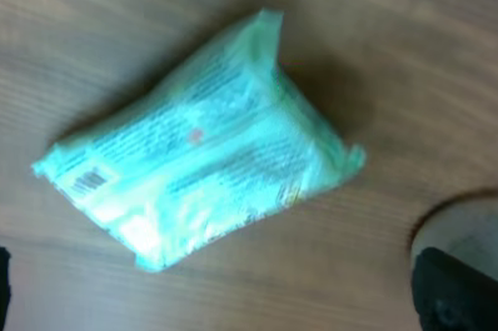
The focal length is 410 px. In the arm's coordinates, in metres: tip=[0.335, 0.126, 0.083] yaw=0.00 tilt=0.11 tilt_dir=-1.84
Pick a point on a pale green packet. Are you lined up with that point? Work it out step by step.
Pale green packet: pixel (219, 150)
Where the gripper would land: (226, 131)
Error right in the picture ≈ -0.002 m
Error up in the picture ≈ -0.009 m
Picture right, in the arm's axes = (cos(yaw), sin(yaw)) = (cos(0.00), sin(0.00)) = (1.000, 0.000)
Picture up, in the arm's axes = (-sin(yaw), cos(yaw)) = (0.000, 1.000)
Move = error right * picture right + error up * picture up = -0.002 * (1.000, 0.000) + (-0.009) * (0.000, 1.000) = (-0.002, -0.009) m
Target = tip + move = (0.335, 0.126) + (-0.002, -0.009) = (0.333, 0.117) m
Distance to move = sqrt((-0.002)^2 + (-0.009)^2) = 0.009 m
Lined up (within 0.02 m)? 0.009 < 0.02, so yes
